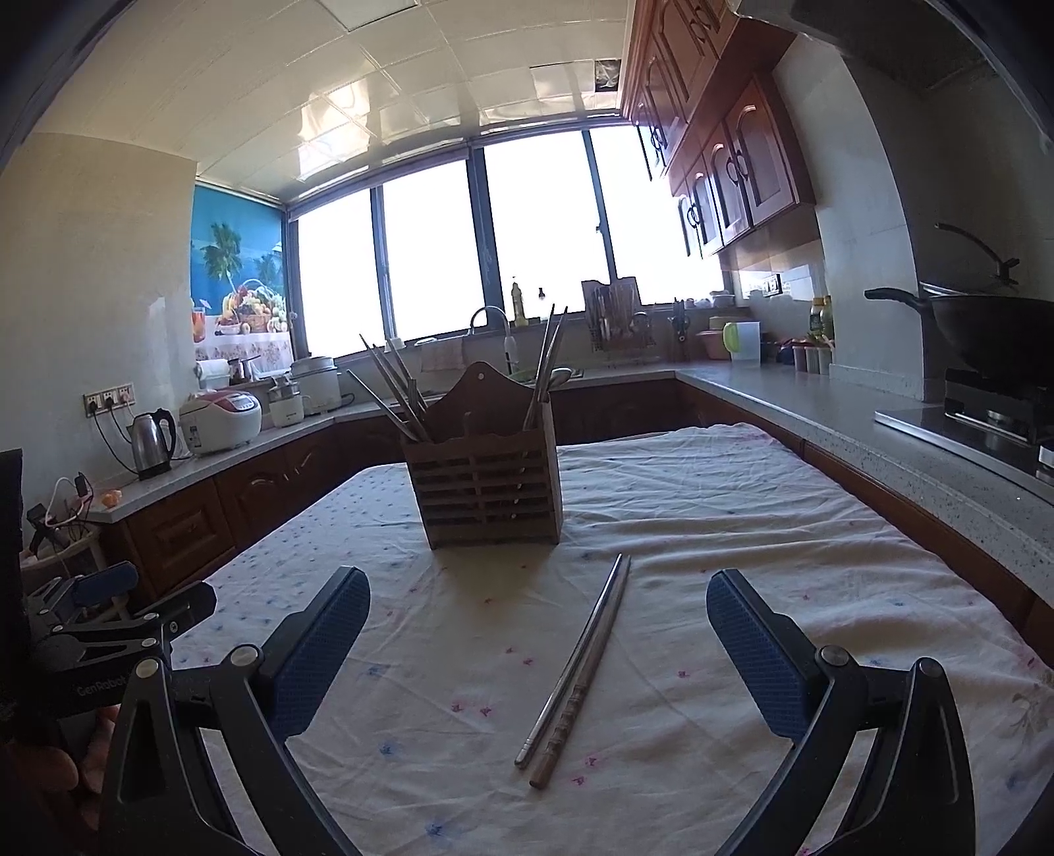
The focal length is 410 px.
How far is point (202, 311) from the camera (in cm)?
144.9
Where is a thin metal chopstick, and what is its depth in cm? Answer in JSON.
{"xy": [521, 762], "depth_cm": 15.9}
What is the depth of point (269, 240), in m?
1.919
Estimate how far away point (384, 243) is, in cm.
212.7
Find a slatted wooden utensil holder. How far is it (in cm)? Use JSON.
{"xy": [485, 482], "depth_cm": 39.4}
